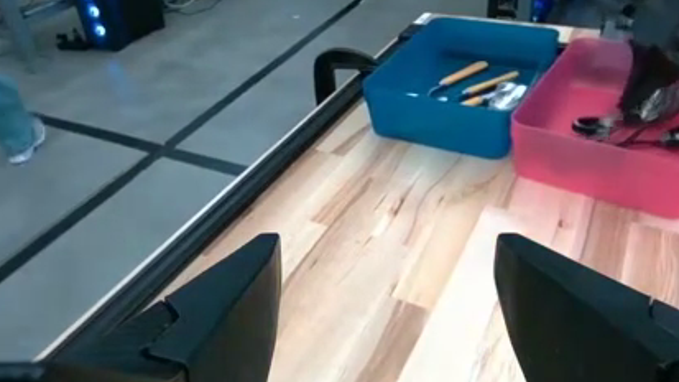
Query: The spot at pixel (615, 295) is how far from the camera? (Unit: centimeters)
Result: 7.7 centimeters
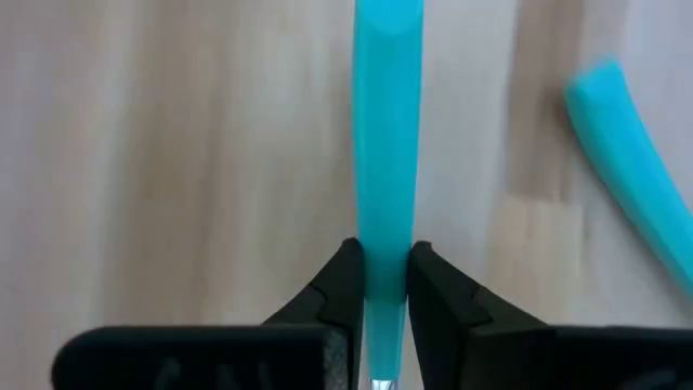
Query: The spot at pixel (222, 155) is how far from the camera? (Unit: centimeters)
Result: 12.8 centimeters
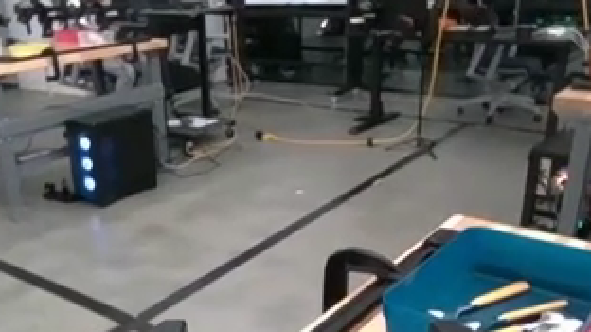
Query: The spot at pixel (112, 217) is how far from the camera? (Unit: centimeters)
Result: 326.6 centimeters
